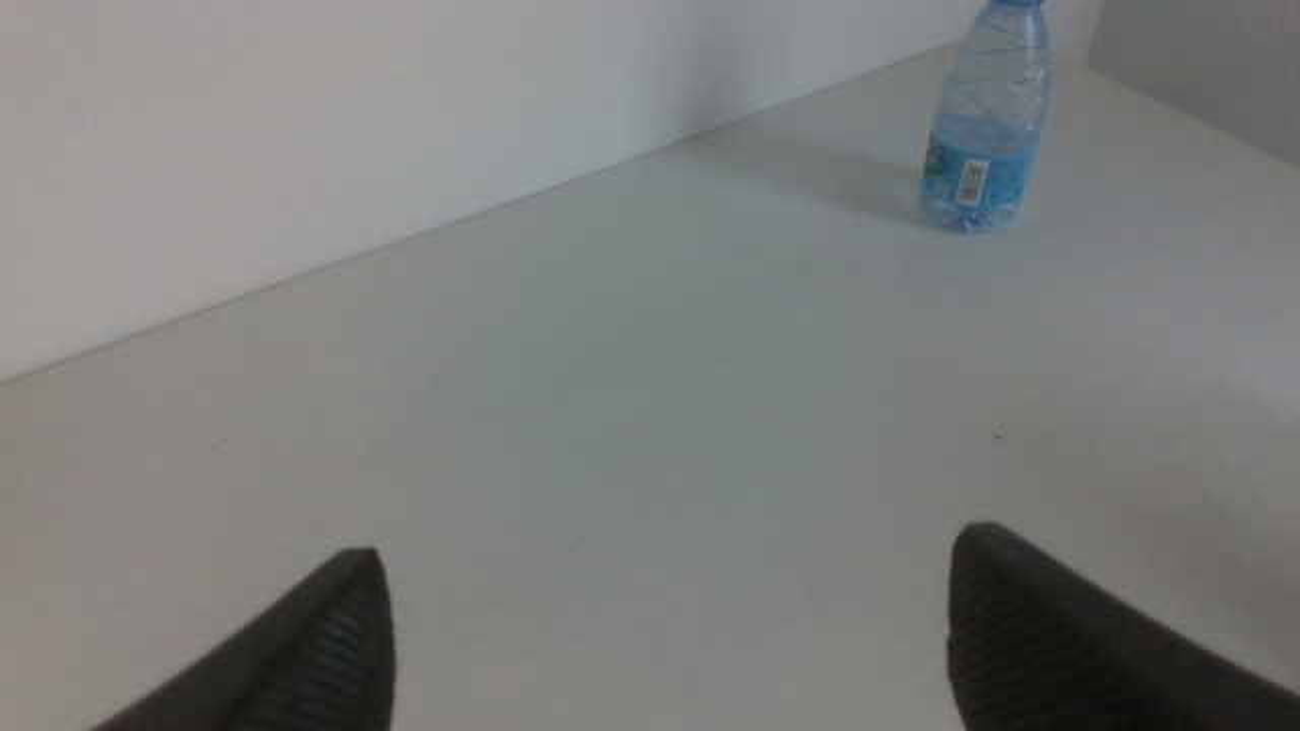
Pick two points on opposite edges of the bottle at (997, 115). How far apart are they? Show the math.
Physical size ≈ 6.0 cm
Opposite edges: (940, 101), (1040, 126)
Apparent size = √((1040 − 940)² + (126 − 101)²) = 103 px
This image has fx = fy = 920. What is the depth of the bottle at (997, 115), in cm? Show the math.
Distance = focal length × physical size ÷ apparent size = 920 × 6.0 ÷ 103 = 53.6 cm
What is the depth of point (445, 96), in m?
0.570
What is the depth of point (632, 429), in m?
0.489
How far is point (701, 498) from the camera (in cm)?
45.5
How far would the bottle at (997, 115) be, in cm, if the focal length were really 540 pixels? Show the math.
Distance = focal length × physical size ÷ apparent size = 540 × 6.0 ÷ 103 = 31.5 cm
